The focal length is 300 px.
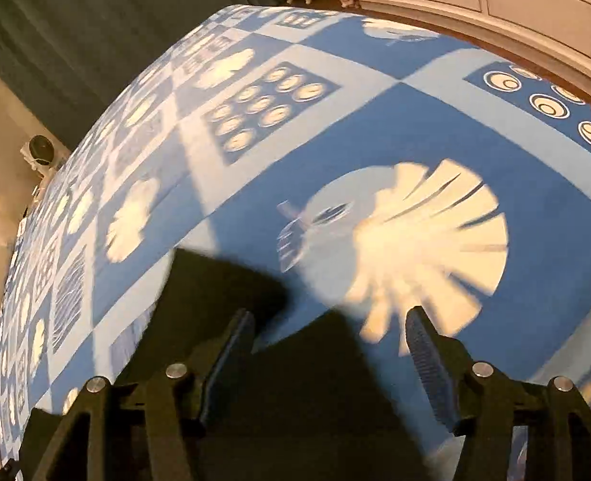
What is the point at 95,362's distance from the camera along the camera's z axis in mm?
259

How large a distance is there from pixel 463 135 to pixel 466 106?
3.9cm

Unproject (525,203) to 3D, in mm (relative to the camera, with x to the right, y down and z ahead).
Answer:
(152, -25, 151)

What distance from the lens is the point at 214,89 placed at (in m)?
0.440

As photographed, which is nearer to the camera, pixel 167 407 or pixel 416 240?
pixel 167 407

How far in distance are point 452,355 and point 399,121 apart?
0.709 ft

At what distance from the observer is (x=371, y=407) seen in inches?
5.50

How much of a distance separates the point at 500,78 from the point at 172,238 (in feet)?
1.236

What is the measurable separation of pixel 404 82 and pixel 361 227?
0.176 m

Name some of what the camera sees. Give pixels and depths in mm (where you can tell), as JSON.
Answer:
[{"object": "cover", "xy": [377, 129], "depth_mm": 240}, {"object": "pants", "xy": [224, 291]}]

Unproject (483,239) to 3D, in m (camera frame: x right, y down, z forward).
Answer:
(0.117, -0.001, 0.157)

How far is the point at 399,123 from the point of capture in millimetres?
233

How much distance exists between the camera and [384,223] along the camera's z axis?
19.6 cm

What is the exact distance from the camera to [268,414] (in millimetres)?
156

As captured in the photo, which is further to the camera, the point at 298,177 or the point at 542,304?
the point at 298,177

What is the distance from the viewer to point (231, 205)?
10.84 inches

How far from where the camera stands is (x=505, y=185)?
0.164m

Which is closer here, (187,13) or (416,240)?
(416,240)
